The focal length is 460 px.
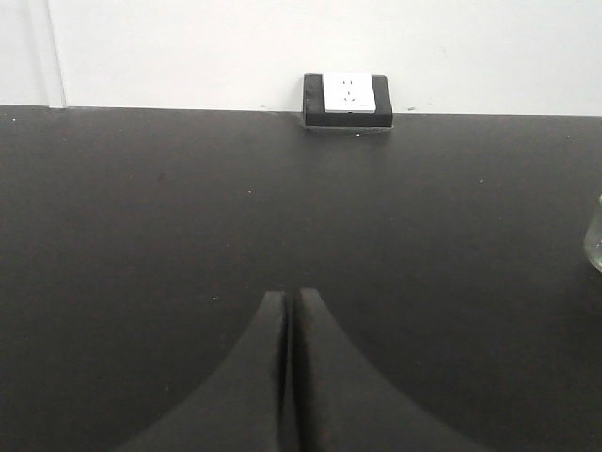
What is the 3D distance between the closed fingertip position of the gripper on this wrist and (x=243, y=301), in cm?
25.0

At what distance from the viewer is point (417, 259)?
1.405 ft

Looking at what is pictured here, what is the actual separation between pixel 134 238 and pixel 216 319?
145 millimetres

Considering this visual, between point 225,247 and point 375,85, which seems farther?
point 375,85

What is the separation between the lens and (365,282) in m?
0.39

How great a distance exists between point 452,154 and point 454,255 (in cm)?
28.3

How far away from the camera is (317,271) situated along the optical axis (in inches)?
15.92

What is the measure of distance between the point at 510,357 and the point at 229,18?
0.66m

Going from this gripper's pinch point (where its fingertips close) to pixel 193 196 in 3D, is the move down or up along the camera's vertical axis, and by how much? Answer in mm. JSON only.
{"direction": "up", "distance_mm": 41}

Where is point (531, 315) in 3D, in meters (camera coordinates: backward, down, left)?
(-0.364, 0.086, -0.188)

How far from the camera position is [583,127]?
815mm

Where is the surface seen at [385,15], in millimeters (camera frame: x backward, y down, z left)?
(-779, -319, -159)

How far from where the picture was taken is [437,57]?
818mm

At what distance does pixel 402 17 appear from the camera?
0.78 metres

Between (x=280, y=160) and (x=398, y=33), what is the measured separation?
344 millimetres

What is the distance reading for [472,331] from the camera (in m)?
0.34

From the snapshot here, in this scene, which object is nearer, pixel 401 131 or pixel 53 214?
pixel 53 214

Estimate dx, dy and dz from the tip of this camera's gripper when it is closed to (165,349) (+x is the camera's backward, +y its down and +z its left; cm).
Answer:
(-19.5, 6.8, 8.5)

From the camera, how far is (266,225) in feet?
1.55

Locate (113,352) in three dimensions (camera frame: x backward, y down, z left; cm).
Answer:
(-31.2, 9.8, 11.9)

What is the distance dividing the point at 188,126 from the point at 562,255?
0.55m

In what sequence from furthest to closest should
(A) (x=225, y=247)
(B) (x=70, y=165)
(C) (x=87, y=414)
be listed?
(B) (x=70, y=165), (A) (x=225, y=247), (C) (x=87, y=414)

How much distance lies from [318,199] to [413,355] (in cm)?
24.6

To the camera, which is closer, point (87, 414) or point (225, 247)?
point (87, 414)

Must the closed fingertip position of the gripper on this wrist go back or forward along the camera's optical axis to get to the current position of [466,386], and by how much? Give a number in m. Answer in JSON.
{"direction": "forward", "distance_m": 0.178}

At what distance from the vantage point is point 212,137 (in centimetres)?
70.6

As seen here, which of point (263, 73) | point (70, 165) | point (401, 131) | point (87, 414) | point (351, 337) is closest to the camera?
point (87, 414)
